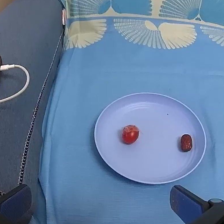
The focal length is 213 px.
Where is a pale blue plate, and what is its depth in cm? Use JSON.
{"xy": [154, 170], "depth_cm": 35.0}
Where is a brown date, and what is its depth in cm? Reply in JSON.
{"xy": [186, 142], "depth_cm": 36.0}
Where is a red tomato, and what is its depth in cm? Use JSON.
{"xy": [130, 134], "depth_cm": 37.2}
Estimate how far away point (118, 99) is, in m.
0.42
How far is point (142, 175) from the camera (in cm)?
34.5
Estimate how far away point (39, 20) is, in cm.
47.7
